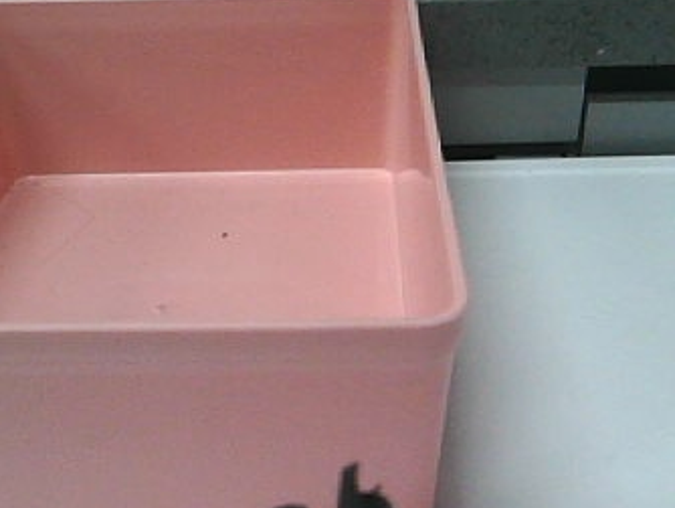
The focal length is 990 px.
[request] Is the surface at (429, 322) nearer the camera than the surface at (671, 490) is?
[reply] yes
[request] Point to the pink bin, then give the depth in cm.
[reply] (79, 430), 28.2 centimetres
